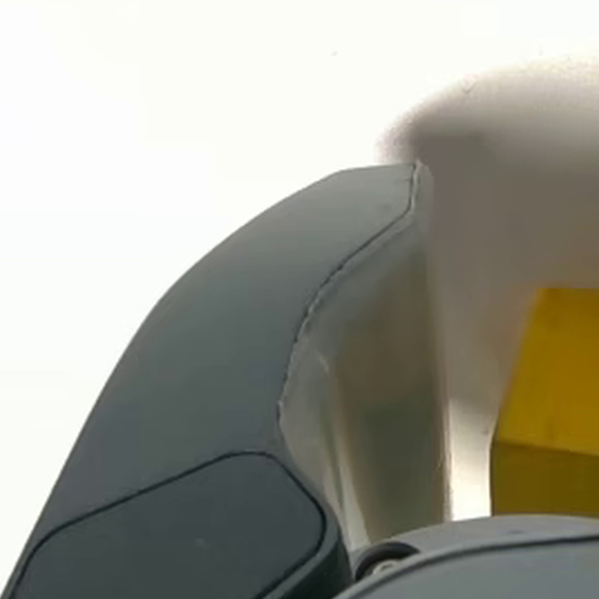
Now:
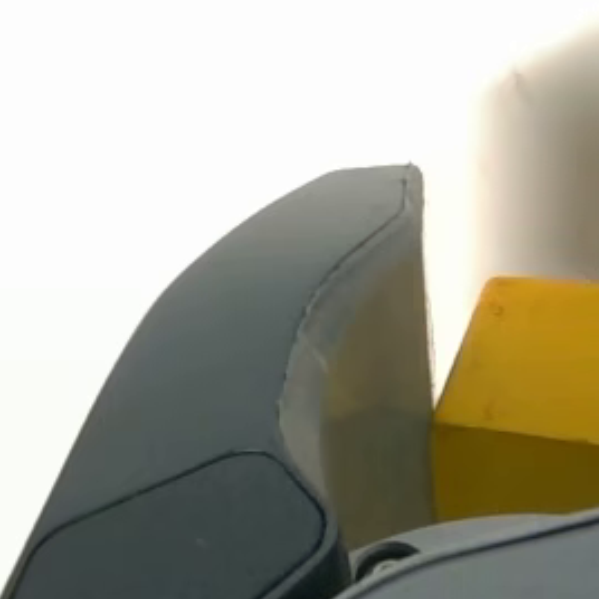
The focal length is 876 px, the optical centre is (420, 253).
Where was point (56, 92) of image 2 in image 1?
[48, 353]
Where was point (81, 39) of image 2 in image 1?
[69, 307]
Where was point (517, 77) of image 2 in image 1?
hidden
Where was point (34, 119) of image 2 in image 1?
[27, 375]
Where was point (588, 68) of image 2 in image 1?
out of view
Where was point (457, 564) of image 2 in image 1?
on the gripper
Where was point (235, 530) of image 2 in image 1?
on the gripper
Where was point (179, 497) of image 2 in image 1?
on the gripper
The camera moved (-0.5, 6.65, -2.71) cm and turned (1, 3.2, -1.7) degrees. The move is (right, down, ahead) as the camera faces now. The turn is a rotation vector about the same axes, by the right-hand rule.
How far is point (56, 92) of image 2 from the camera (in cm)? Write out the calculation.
Same point in image 1: (48, 353)
Lens distortion: small
With the camera's turn undone = (48, 353) rotated by (-1, -3.2, 1.7) degrees = (-15, 359)
Disparity in y = 359 − 92 = 267 px
Pixels from centre = 359 − 253 = 106 px
Depth = (focal length × move down − pixels from centre × move ahead) / disparity = (876 × 6.65 − 106 × (-2.71)) / 267 = (5825.4 − (-287.26)) / 267 = 6112.66 / 267 = 22.9 cm
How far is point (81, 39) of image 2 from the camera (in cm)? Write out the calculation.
Same point in image 1: (69, 307)
Lens distortion: small
With the camera's turn undone = (69, 307) rotated by (-1, -3.2, 1.7) degrees = (9, 312)
Disparity in y = 312 − 39 = 273 px
Pixels from centre = 312 − 253 = 59 px
Depth = (focal length × move down − pixels from centre × move ahead) / disparity = (876 × 6.65 − 59 × (-2.71)) / 273 = (5825.4 − (-159.89)) / 273 = 5985.29 / 273 = 21.9 cm
